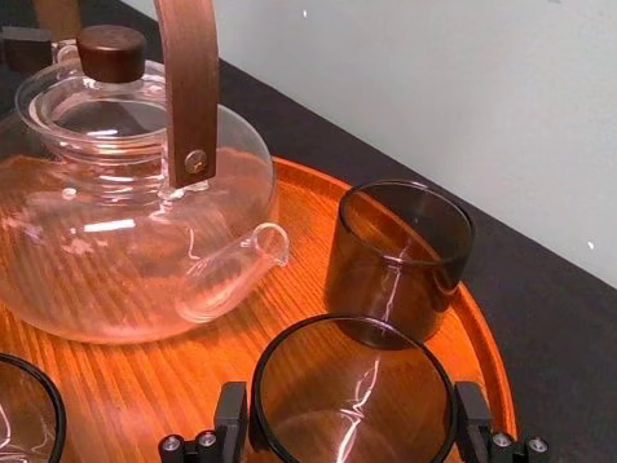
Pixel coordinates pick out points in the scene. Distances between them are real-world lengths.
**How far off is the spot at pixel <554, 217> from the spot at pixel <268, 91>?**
29.6 centimetres.

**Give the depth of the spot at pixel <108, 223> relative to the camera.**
20.4 centimetres.

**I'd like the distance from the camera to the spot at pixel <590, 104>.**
30.8 centimetres.

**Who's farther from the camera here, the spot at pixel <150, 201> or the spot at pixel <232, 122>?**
The spot at pixel <232, 122>.

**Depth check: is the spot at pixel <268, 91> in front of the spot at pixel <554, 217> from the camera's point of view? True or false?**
False.

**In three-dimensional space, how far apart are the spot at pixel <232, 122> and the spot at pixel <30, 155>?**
9.4 centimetres.

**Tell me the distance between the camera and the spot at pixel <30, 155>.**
21.1 centimetres.

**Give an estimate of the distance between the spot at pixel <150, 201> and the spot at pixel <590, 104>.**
26.7 centimetres.

